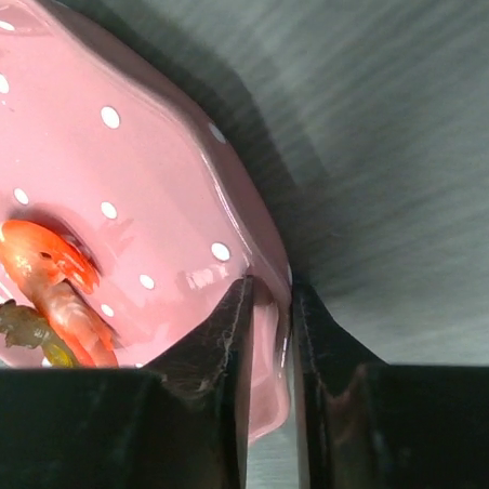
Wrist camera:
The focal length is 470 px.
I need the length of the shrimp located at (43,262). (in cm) 6.5
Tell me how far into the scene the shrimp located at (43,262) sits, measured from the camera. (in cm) 17.8
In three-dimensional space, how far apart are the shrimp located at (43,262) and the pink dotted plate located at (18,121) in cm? 5.3
